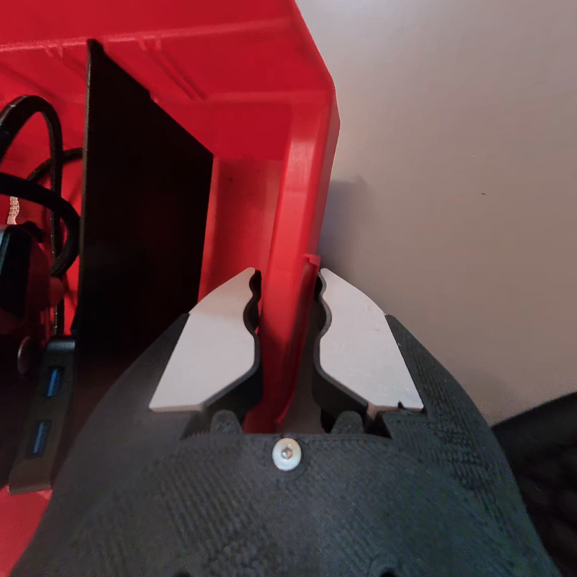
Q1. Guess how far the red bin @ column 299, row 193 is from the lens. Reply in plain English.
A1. The red bin @ column 299, row 193 sits about 3.8 inches away.

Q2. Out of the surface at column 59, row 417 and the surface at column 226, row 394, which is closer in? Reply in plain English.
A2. The surface at column 226, row 394.

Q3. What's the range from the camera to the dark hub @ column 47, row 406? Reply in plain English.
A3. 3.7 inches.

